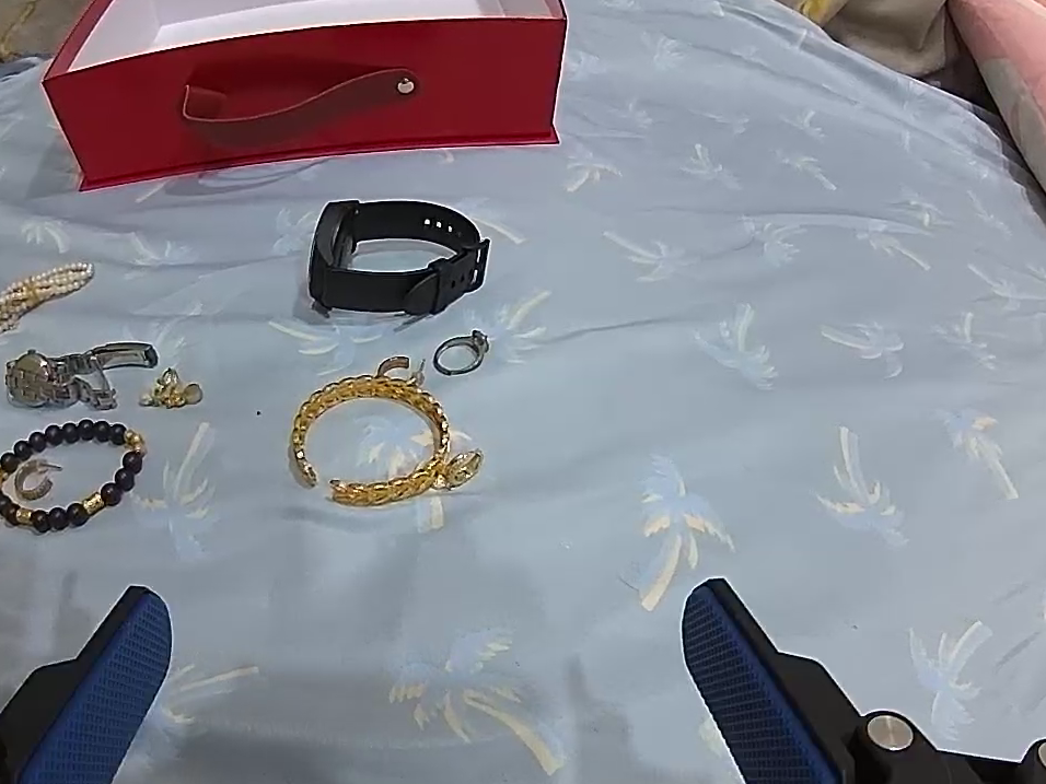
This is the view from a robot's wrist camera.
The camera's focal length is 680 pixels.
1. Is the black smartwatch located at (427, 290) too wide to fit in the gripper, which opens to 14 cm?
A: Yes
B: No
B
2. Assuming the camera doesn't move, which way should the red box located at (348, 28) be pushed sideways so it sits in the horizontal centre of the image?
A: left
B: right
B
3. To reach the red box located at (348, 28), which vertical direction in the picture must the black smartwatch travel?
A: up
B: down
A
